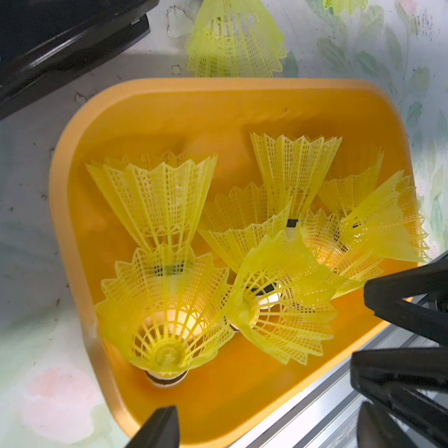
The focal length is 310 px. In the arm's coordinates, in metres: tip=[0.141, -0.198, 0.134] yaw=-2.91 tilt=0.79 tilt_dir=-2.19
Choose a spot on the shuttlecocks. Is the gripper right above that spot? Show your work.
Shuttlecocks: at (165, 335)
Spot straight below the gripper: (176, 342)
Gap right in the picture ≈ -0.005 m
Gap up in the picture ≈ 0.003 m
Picture right, in the arm's axes = (cos(yaw), sin(yaw)) = (cos(-2.91), sin(-2.91)) = (-0.973, -0.230)
Picture up, in the arm's axes = (-sin(yaw), cos(yaw)) = (0.230, -0.973)
Move = gap right × picture right + gap up × picture up = -0.005 × (-0.973, -0.230) + 0.003 × (0.230, -0.973) = (0.006, -0.002) m
Goal = tip + move = (0.141, -0.198) + (0.006, -0.002) = (0.147, -0.200) m
Distance to move = √(0.006² + (-0.002)²) = 0.006 m
Lined up (within 0.02 m)? 0.006 < 0.02, so yes
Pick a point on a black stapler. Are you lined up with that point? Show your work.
Black stapler: at (50, 17)
Spot straight below the gripper: (176, 342)
Gap right in the picture ≈ -0.052 m
Gap up in the picture ≈ 0.140 m
Picture right, in the arm's axes = (cos(yaw), sin(yaw)) = (cos(-2.91), sin(-2.91)) = (-0.973, -0.230)
Picture up, in the arm's axes = (-sin(yaw), cos(yaw)) = (0.230, -0.973)
Move = gap right × picture right + gap up × picture up = -0.052 × (-0.973, -0.230) + 0.140 × (0.230, -0.973) = (0.083, -0.124) m
Goal = tip + move = (0.141, -0.198) + (0.083, -0.124) = (0.224, -0.322) m
Distance to move = √(0.083² + (-0.124)²) = 0.149 m
Lined up (within 0.02 m)? 0.149 ≥ 0.02, so no
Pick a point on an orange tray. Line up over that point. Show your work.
Orange tray: at (217, 91)
Spot straight below the gripper: (176, 342)
Gap right in the picture ≈ 0.013 m
Gap up in the picture ≈ 0.115 m
Picture right, in the arm's axes = (cos(yaw), sin(yaw)) = (cos(-2.91), sin(-2.91)) = (-0.973, -0.230)
Picture up, in the arm's axes = (-sin(yaw), cos(yaw)) = (0.230, -0.973)
Move = gap right × picture right + gap up × picture up = 0.013 × (-0.973, -0.230) + 0.115 × (0.230, -0.973) = (0.014, -0.115) m
Goal = tip + move = (0.141, -0.198) + (0.014, -0.115) = (0.155, -0.313) m
Distance to move = √(0.014² + (-0.115)²) = 0.116 m
Lined up before moving (within 0.02 m)? 0.116 ≥ 0.02, so no
